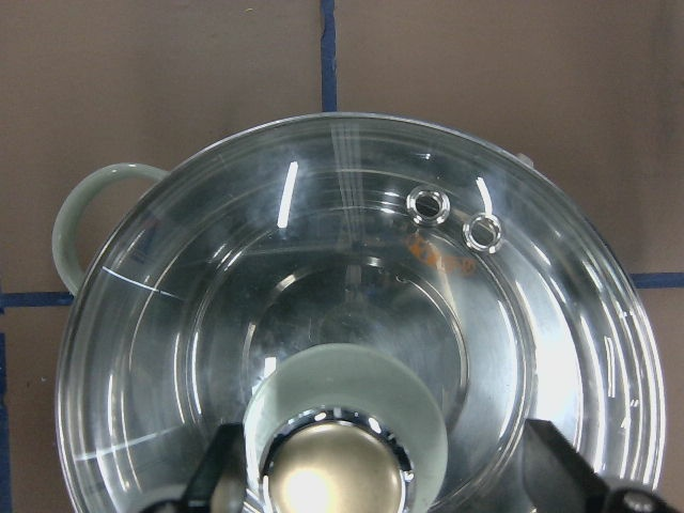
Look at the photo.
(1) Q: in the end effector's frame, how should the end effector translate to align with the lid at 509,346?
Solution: Needs 75 mm right and 2 mm up to point at the lid at 509,346.
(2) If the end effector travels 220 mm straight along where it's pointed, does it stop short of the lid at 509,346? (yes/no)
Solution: no
